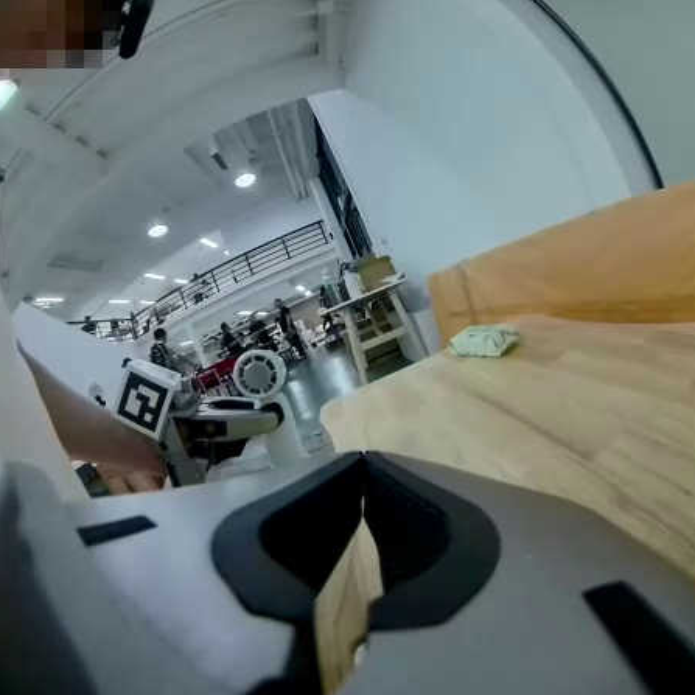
the fan @ column 258, row 375 aperture needed: 0.063 meters
depth at the fan @ column 258, row 375: 0.259 meters
